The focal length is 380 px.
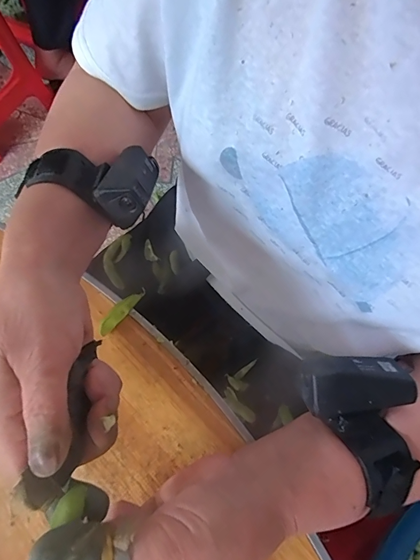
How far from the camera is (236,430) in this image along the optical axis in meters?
0.27

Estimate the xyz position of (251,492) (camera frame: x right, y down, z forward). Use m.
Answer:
(0.022, 0.111, 0.197)

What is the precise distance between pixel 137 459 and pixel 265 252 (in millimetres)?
185

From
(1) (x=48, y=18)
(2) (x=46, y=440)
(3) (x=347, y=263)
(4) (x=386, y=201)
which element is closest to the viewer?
(2) (x=46, y=440)

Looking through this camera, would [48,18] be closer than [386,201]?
No

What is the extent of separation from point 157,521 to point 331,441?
0.12 metres

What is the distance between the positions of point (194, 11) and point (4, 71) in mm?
1396

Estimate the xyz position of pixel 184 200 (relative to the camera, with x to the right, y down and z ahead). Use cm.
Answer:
(-2.8, -8.7, 41.2)

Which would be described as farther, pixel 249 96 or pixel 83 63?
pixel 83 63

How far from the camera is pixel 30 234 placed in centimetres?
22.5

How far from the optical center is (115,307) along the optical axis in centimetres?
28.8

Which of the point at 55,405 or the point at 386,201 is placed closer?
the point at 55,405

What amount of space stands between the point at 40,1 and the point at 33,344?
1.25 metres

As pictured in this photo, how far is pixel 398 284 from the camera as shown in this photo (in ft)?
0.75

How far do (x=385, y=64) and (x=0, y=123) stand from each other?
1.24 meters

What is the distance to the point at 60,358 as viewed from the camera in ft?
0.62

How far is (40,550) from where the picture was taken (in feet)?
0.54

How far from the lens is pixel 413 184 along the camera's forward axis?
19.9 centimetres

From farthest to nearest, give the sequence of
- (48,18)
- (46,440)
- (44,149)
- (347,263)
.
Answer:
(48,18)
(44,149)
(347,263)
(46,440)

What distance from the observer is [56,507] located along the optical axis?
18.6cm

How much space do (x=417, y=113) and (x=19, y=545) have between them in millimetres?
335

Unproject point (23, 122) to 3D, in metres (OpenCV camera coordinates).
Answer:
(-0.595, -0.502, 1.198)

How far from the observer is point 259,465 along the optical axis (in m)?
0.22
